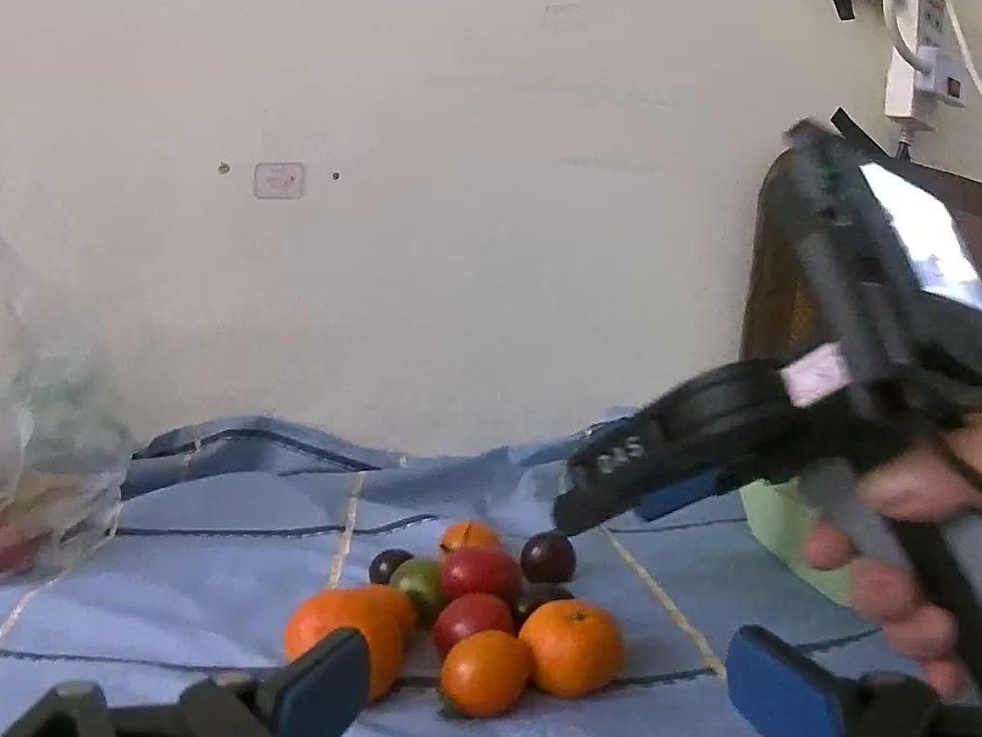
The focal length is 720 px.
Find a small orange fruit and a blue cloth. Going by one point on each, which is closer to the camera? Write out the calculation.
Small orange fruit: at (484, 674), depth ≈ 22.8 cm
Blue cloth: at (237, 511), depth ≈ 39.6 cm
Compare the depths: 22.8 < 39.6
Closer to the camera: small orange fruit
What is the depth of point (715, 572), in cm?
35.9
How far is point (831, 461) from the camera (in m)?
0.202
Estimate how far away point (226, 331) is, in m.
0.439
